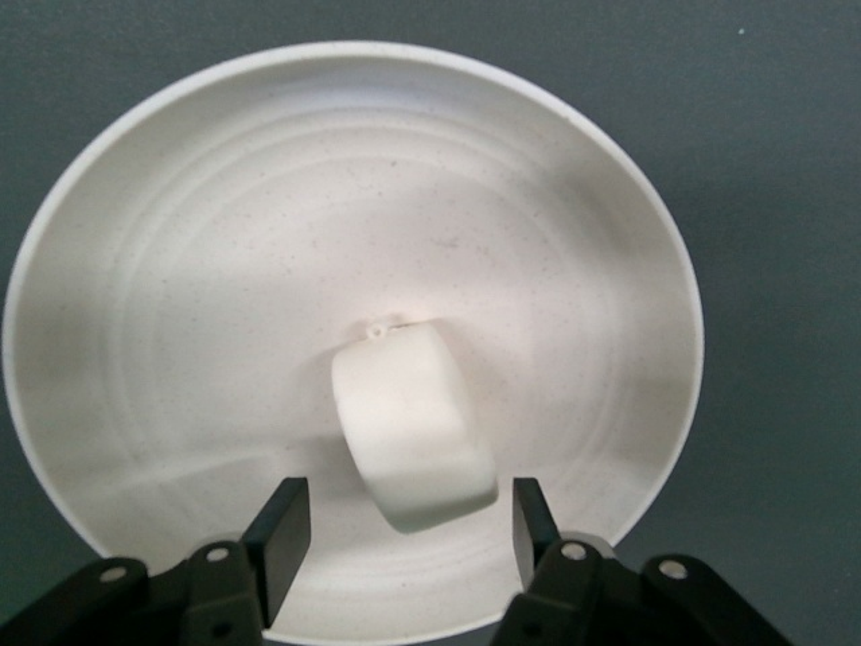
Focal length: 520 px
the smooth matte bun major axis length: 5.7 centimetres
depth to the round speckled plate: 15.5 centimetres
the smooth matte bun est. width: 3.5 centimetres
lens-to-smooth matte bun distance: 14.1 centimetres
